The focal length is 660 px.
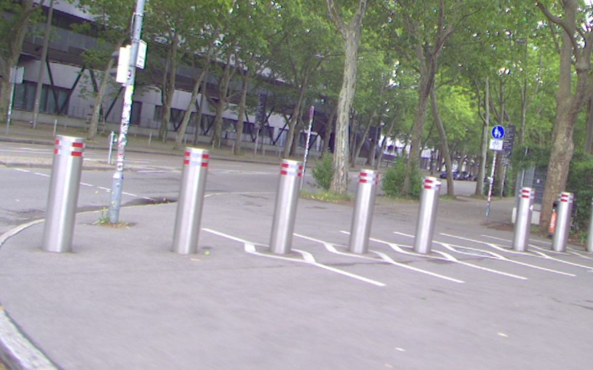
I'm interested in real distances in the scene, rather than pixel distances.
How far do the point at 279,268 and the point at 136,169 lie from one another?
627 inches

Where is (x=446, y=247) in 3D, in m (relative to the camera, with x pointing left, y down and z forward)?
(-2.92, 1.17, 12.52)

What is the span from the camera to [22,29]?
40990 mm

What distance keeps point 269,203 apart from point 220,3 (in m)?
23.5

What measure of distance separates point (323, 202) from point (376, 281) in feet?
39.3

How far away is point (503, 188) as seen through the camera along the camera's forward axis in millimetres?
44015

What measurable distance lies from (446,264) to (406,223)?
6.23 meters

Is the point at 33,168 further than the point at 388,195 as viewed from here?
No

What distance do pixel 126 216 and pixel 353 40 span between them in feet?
41.3

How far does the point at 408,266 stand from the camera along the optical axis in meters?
9.83

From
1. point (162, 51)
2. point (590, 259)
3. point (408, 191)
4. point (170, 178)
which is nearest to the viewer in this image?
point (590, 259)

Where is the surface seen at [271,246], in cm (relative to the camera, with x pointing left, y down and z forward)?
(34, 89, 1013)

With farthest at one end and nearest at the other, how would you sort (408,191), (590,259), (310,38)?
1. (310,38)
2. (408,191)
3. (590,259)

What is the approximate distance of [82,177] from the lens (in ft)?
26.0

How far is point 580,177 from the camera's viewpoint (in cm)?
2168

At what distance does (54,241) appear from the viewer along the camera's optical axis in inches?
312

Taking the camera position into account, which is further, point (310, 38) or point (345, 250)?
point (310, 38)

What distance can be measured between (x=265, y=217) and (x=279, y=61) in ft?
163

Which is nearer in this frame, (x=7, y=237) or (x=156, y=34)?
(x=7, y=237)

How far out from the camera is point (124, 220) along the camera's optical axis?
11.6 metres

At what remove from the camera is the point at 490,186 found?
157 ft

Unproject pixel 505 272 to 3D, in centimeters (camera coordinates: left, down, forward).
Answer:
(-338, 136, 1036)

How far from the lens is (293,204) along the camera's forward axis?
9506 mm
